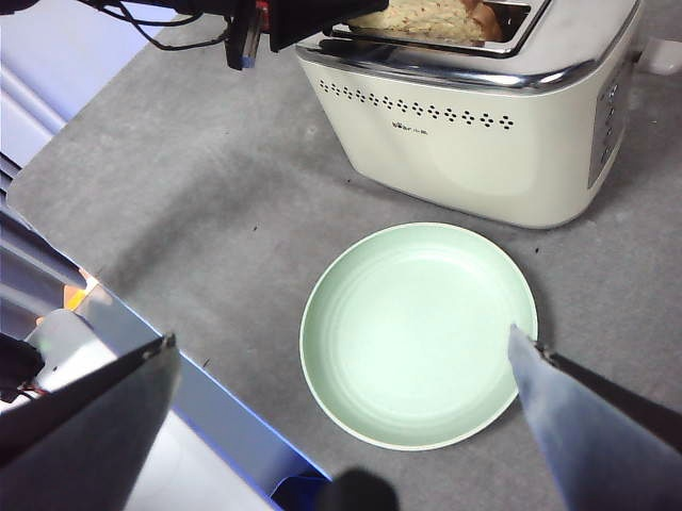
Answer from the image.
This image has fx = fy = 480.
Where is the pale mint-green round plate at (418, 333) left-right relative to the gripper fingers, and how far?
0.060 meters right.
what's the forward distance to the pale mint-green round plate from the fingertips along the gripper's pointing direction
About 0.248 meters.
